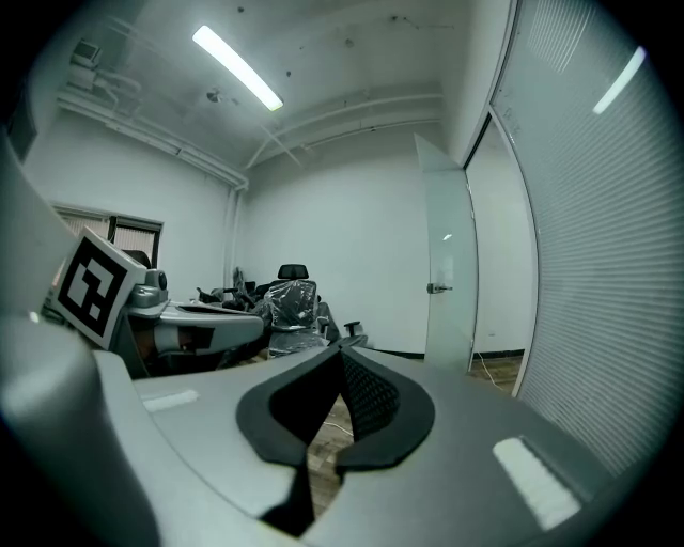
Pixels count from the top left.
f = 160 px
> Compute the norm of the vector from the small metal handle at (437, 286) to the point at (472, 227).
94 cm
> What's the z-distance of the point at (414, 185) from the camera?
184 cm
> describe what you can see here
a fisheye view of a pale room with a gripper's black, textured jaws in the foreground. an office chair wrapped in clear plastic sits by the far wall, and a glass door stands open on the right. on the left there's a black and white square marker attached to some grey equipment.
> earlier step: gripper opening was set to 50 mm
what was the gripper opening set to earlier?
it was set to 50 mm.
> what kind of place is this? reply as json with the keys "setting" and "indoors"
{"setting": "office-like room", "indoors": true}
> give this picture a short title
gripper's view of a pale room
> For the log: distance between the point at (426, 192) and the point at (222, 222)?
300 cm
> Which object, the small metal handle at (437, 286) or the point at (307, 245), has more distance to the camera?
the point at (307, 245)
